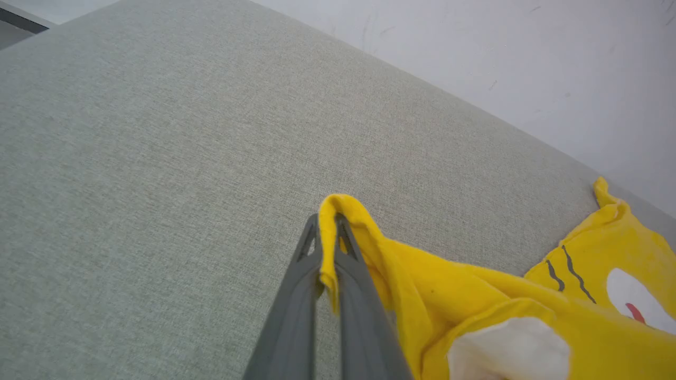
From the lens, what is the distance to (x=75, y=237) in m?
0.137

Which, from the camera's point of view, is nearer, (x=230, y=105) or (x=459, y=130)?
(x=230, y=105)

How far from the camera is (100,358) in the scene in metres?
0.118

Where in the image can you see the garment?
(475, 301)

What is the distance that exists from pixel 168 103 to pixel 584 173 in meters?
0.513

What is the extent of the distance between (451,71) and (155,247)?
558mm

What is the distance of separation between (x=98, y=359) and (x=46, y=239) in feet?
0.239

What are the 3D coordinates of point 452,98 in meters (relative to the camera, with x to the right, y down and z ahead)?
(0.161, -0.143, 0.350)

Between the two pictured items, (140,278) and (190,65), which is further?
(190,65)

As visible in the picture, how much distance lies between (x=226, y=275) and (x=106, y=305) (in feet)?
0.195

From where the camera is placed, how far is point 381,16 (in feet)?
1.530

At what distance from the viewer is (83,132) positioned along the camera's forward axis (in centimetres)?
16.9

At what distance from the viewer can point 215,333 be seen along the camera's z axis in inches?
5.27

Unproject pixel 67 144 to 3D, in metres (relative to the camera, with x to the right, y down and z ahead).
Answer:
(-0.177, -0.038, 0.162)

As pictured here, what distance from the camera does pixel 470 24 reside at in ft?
1.421

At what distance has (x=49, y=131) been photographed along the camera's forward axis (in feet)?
0.538

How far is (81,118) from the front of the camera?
6.88 inches

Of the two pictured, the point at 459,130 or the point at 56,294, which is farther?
the point at 459,130
